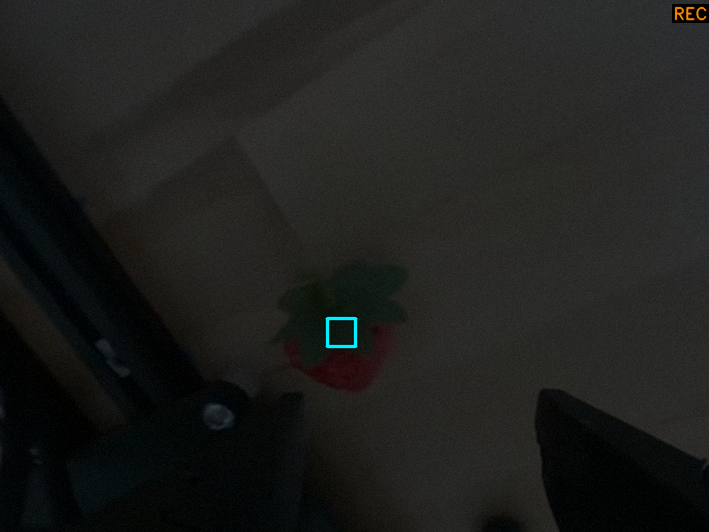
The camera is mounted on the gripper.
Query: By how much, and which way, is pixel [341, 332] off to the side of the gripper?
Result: 1.4 centimeters to the left
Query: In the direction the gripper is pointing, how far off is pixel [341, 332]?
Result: 4.6 centimeters
